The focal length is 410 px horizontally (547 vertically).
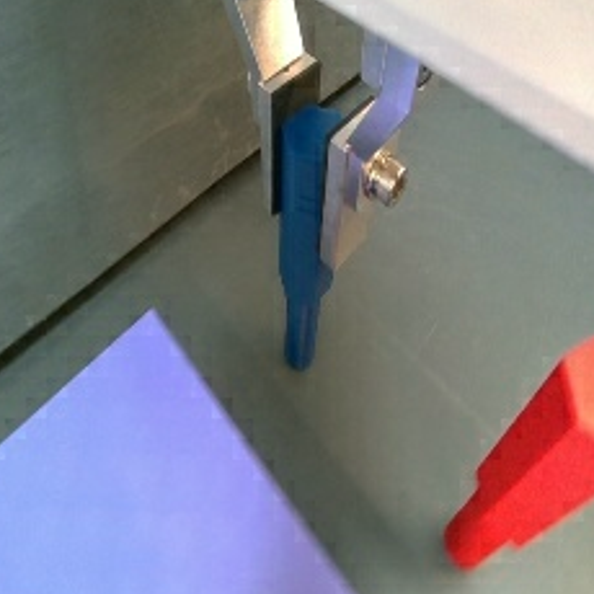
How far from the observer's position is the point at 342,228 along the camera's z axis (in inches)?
5.35

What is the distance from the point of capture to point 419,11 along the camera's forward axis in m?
0.068

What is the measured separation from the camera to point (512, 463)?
10.9cm

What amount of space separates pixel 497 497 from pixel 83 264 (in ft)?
0.679

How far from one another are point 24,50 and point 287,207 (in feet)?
0.524

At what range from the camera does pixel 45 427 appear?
0.130 meters

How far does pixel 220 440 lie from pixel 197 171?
154 mm

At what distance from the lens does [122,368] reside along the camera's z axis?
141mm

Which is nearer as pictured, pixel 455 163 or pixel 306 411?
pixel 306 411

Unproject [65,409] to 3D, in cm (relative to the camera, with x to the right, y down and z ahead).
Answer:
(-7.8, 2.8, 13.4)

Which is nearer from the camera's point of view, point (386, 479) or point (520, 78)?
point (520, 78)

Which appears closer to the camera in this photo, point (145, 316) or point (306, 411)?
point (145, 316)

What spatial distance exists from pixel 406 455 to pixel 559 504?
8.4 cm

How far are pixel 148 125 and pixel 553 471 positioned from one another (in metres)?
0.225

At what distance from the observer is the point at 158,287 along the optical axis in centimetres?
22.6

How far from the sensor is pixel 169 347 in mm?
145

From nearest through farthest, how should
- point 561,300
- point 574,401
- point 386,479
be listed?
1. point 574,401
2. point 386,479
3. point 561,300

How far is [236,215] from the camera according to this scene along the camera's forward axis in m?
0.252

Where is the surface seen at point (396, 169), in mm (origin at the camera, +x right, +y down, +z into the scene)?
(29, -28, 120)

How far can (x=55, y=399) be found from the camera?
135 mm

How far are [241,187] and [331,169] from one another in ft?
0.488

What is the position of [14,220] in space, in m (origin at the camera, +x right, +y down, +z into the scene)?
(-0.142, -0.029, 0.198)

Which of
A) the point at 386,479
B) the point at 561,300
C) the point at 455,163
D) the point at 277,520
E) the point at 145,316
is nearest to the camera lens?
the point at 277,520
